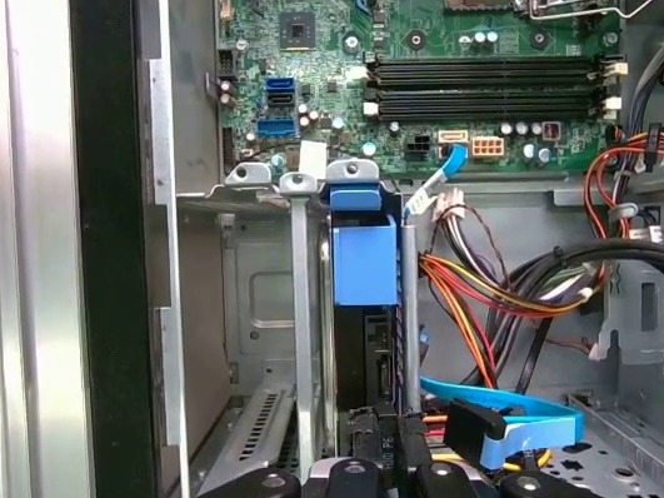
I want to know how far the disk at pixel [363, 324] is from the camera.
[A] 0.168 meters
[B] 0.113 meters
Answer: [A]
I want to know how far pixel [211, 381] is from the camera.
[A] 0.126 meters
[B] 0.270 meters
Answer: [B]
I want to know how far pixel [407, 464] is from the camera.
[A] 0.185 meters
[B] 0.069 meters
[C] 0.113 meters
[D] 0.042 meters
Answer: [C]
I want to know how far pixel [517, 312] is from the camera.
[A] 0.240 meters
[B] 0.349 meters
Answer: [A]
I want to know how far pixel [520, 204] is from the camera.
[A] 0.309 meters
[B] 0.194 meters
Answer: [A]
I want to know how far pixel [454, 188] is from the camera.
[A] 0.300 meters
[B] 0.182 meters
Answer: [A]
